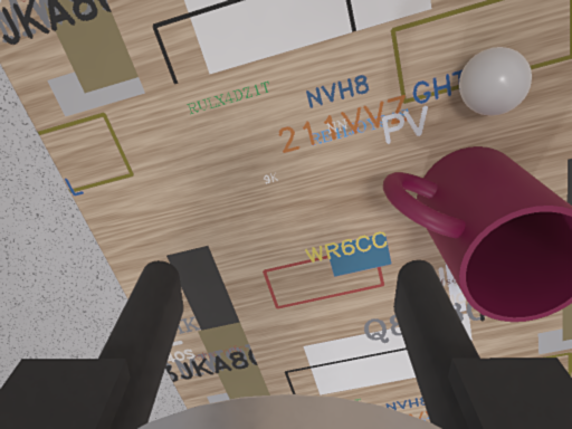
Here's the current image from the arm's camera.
Calculate the distance from the spot at x=227, y=353 to the ball near x=495, y=80. -> 26.7 cm.
What's the depth to the mug near x=512, y=253? -> 26.9 cm.
Can you tell how far the spot at x=158, y=97 is from the camera? -> 26.3 cm.
